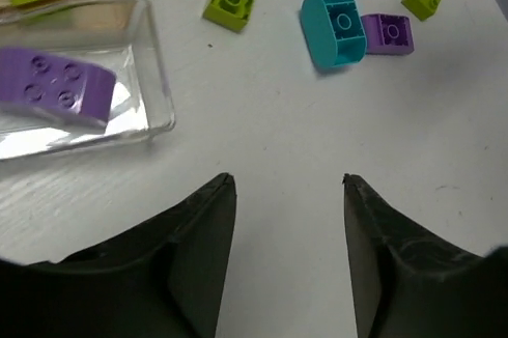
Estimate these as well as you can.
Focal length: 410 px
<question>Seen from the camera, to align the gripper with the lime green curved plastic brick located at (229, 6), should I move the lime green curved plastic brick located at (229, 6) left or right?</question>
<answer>right</answer>
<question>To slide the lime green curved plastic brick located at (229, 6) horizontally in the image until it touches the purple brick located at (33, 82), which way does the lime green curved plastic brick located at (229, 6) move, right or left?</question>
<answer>left</answer>
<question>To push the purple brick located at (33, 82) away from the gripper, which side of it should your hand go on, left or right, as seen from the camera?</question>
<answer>right</answer>
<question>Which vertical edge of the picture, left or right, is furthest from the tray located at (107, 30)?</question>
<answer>right</answer>
